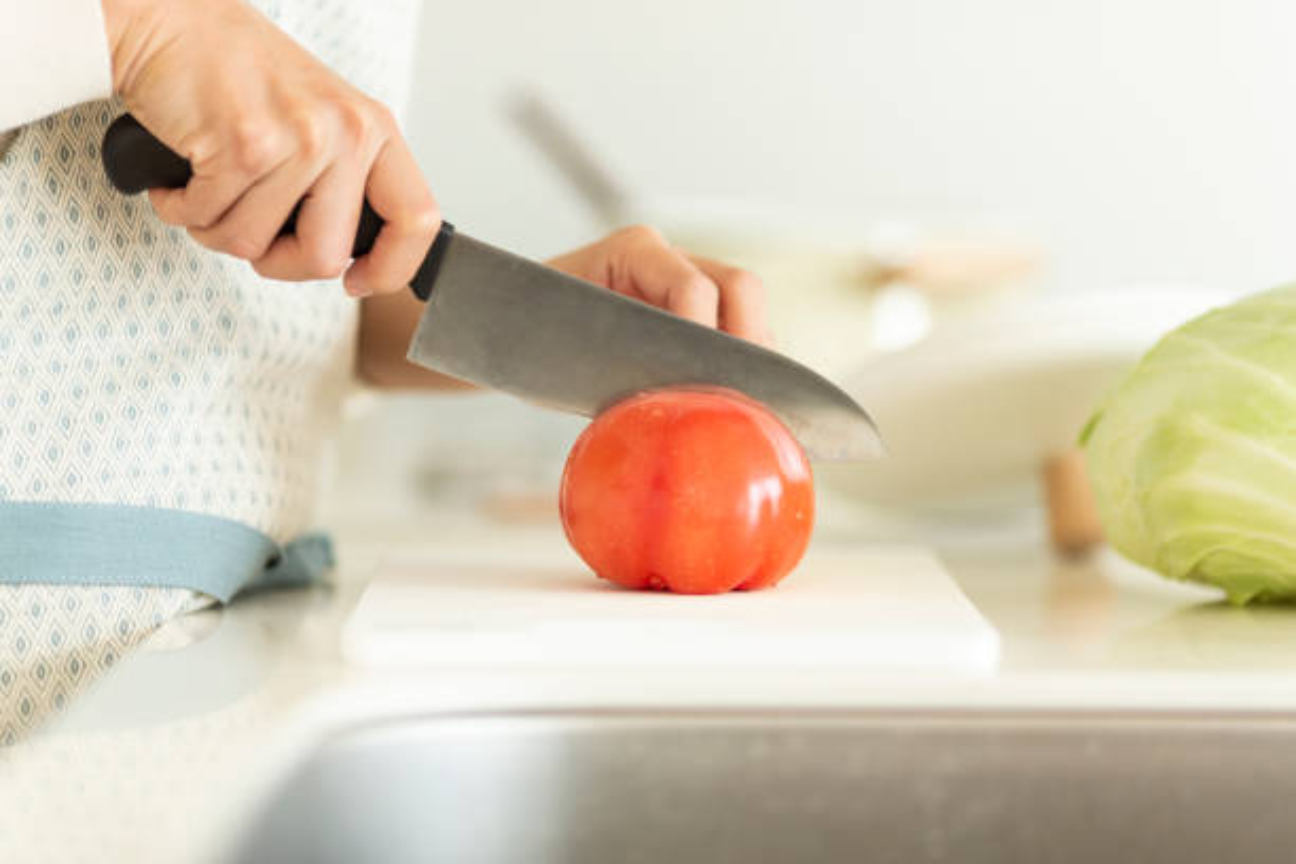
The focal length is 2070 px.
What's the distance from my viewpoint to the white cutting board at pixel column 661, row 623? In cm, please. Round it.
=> 67 centimeters
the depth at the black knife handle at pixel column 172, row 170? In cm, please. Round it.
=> 70 centimeters
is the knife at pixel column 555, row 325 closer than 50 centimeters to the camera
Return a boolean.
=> false
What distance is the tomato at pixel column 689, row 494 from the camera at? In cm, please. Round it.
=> 72 centimeters
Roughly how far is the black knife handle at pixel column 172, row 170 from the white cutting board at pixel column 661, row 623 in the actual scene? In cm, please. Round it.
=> 23 centimeters
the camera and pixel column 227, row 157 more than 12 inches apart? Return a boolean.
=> true
